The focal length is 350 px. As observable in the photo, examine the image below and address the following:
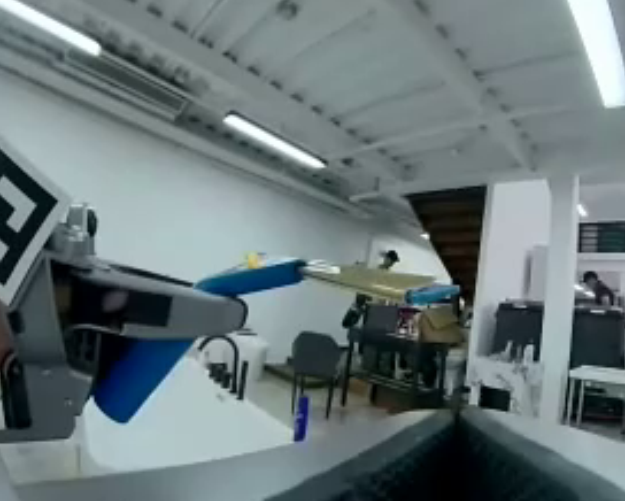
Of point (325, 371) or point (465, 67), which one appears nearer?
point (465, 67)

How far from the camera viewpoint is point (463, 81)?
2.26 m

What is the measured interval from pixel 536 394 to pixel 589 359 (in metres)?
0.67

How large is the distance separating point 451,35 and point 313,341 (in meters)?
2.93

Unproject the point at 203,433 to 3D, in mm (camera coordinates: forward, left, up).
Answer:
(1381, 468, -708)

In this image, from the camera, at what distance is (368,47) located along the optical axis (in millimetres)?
2465

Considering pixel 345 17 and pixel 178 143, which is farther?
pixel 178 143

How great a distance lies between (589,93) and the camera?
1.96 metres

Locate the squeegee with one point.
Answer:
(311, 274)

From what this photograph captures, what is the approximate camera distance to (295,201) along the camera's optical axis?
560.5 cm

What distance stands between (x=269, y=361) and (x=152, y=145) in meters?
3.35

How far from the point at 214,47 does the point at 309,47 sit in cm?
92.8

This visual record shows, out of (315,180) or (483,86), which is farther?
(315,180)

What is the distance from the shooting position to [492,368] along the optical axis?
2.56 metres

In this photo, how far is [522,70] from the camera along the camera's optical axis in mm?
2067

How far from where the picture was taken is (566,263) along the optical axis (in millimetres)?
2590

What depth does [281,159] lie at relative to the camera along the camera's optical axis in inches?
204.30

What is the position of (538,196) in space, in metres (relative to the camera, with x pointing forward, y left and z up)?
(4.347, -3.294, 0.819)
